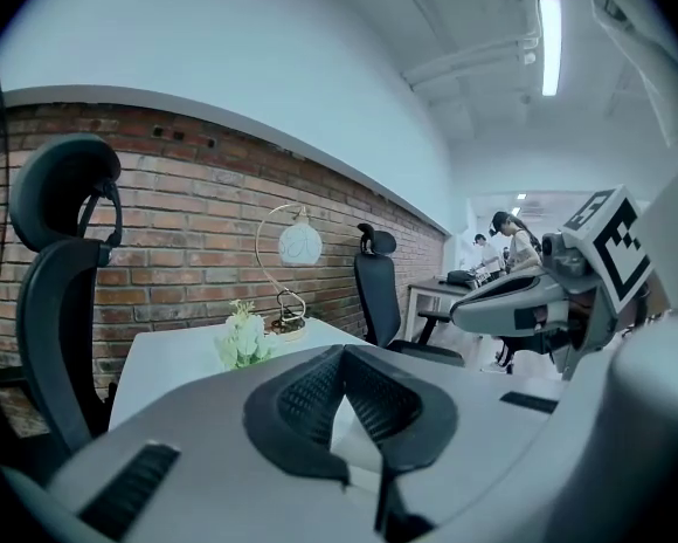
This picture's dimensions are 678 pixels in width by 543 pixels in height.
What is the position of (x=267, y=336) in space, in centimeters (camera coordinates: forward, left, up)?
(34.7, 15.0, -13.7)

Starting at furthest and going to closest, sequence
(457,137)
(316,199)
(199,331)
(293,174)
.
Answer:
(457,137) → (316,199) → (293,174) → (199,331)

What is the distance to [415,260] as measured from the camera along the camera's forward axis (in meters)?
1.751

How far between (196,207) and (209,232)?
93 mm

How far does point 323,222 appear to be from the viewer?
2.796ft

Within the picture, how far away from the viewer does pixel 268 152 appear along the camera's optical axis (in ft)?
1.973

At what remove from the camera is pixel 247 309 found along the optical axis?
35.3 cm

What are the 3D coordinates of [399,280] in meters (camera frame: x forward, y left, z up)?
(1.508, -0.532, -0.081)

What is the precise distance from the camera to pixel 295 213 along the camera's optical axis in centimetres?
73.8

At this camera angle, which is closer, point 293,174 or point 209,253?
point 209,253

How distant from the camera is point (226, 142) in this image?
1.587ft

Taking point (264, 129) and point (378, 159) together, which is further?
point (378, 159)

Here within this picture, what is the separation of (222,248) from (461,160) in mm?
3482

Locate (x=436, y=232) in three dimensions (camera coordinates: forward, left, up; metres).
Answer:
(2.263, -1.389, 0.548)

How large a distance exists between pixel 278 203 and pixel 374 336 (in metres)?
0.717

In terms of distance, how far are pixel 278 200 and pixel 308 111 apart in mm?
388

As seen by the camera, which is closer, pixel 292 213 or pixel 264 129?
pixel 264 129

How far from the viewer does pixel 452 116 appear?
1714 millimetres

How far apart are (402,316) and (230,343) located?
1.640 m

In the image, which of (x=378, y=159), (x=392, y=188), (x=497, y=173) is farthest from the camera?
(x=497, y=173)

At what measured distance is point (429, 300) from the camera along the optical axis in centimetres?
209.0

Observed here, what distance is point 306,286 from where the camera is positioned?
0.826 m

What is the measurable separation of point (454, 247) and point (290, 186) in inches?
109.13
